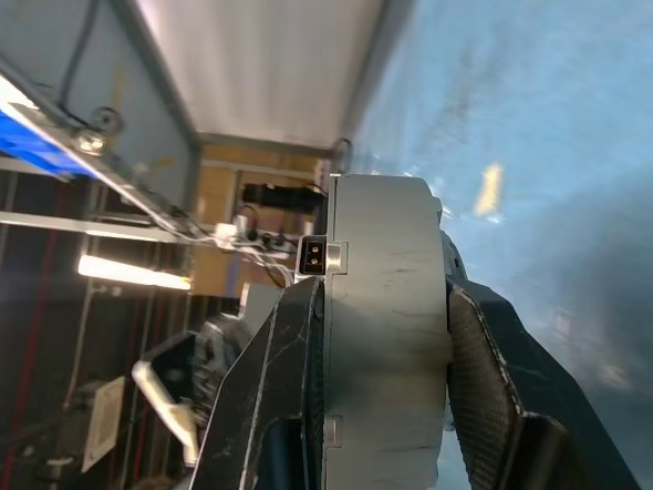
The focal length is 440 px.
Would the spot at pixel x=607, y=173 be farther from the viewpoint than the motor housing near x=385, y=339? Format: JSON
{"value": true}
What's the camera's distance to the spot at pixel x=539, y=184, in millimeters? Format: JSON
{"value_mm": 189}
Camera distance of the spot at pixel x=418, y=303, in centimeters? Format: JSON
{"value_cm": 8.7}
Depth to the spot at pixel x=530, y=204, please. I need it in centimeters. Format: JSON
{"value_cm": 19.4}
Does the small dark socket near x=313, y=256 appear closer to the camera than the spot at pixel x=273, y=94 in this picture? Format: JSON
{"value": true}
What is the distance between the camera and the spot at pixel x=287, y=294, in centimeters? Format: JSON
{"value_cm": 8.8}
